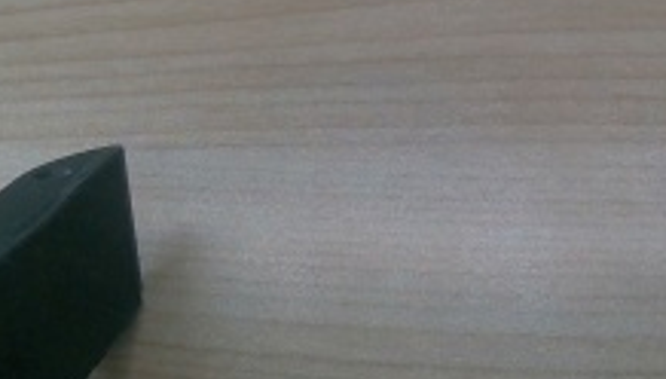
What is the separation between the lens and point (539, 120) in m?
0.106

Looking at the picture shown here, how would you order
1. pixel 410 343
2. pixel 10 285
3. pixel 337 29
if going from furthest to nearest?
1. pixel 337 29
2. pixel 410 343
3. pixel 10 285

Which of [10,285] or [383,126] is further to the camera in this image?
[383,126]

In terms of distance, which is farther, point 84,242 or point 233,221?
point 233,221

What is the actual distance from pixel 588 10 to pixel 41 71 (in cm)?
9.6

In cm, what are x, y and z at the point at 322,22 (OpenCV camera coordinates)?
(-0.2, -3.0, 11.6)

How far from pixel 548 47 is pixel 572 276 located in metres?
0.040

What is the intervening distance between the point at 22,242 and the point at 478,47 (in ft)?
0.253

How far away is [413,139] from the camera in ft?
0.349

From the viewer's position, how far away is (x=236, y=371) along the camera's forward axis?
0.096 metres

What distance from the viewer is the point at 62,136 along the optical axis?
4.41 inches

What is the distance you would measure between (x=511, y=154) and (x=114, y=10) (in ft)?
0.245

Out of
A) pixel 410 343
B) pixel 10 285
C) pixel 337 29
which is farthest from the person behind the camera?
pixel 337 29

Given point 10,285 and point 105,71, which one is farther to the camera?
point 105,71

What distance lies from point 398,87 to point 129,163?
0.148 ft

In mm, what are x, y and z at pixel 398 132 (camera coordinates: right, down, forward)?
(11, -9, 107)

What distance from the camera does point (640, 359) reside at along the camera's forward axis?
9.1cm

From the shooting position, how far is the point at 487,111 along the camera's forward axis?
107mm

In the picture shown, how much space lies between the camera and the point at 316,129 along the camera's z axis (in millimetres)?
109

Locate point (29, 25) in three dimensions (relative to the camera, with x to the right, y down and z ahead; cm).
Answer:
(-5.4, -2.9, 12.1)

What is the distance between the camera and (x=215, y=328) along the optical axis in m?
0.098

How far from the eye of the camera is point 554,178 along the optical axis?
102 mm

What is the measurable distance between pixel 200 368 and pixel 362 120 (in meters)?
0.044
